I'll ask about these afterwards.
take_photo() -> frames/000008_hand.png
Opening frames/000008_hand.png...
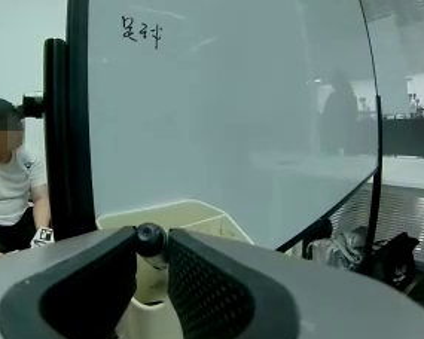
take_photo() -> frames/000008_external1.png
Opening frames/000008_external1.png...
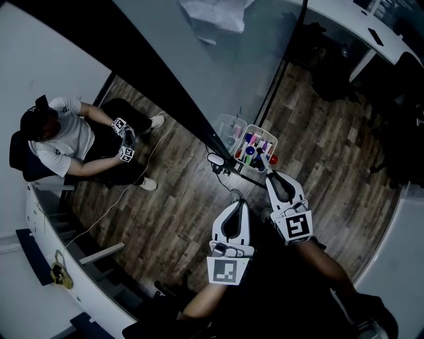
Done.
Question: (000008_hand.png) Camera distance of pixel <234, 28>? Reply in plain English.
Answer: Maybe 10.2 inches.

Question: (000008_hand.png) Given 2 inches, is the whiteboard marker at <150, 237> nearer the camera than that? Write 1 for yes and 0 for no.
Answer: 0

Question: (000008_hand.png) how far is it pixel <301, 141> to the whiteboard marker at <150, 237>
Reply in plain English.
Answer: roughly 13.8 inches

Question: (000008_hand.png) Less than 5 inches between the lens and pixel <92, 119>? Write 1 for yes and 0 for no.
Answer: 0

